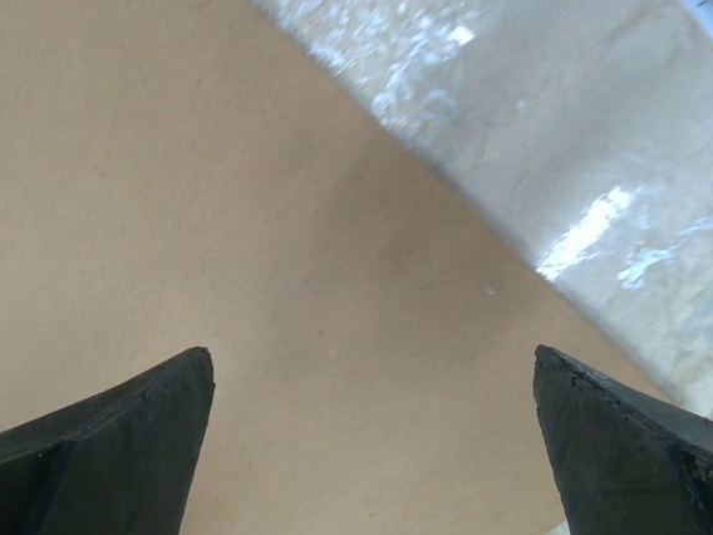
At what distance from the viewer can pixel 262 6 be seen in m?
0.184

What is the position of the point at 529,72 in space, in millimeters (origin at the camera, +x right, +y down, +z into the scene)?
(58, -65, 179)

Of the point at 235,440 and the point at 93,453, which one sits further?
the point at 235,440

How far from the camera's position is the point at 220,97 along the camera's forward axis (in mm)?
194

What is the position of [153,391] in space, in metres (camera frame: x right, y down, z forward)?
(-0.040, 0.025, 0.110)

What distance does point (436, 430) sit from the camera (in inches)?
8.71

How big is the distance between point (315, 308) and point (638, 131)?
13.1 cm

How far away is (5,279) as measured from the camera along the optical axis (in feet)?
0.744

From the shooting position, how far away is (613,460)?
9.6 cm

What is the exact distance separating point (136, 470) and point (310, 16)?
5.84 inches

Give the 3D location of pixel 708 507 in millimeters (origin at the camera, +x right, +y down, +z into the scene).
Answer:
(46, 31, 68)

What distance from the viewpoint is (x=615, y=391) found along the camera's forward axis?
0.104m

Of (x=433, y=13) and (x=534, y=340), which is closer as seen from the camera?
(x=433, y=13)

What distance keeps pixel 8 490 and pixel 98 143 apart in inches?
6.48

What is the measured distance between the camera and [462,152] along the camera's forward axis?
0.189 meters

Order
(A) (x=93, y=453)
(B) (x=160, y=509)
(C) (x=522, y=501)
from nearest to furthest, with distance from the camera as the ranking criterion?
(A) (x=93, y=453) → (B) (x=160, y=509) → (C) (x=522, y=501)

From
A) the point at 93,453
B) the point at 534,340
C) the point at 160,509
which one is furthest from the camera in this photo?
the point at 534,340

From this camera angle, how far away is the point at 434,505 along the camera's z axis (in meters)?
0.232

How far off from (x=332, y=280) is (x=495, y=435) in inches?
3.60

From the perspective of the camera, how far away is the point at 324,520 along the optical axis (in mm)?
241

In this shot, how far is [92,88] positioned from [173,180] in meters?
0.043

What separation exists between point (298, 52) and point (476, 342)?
0.124 meters
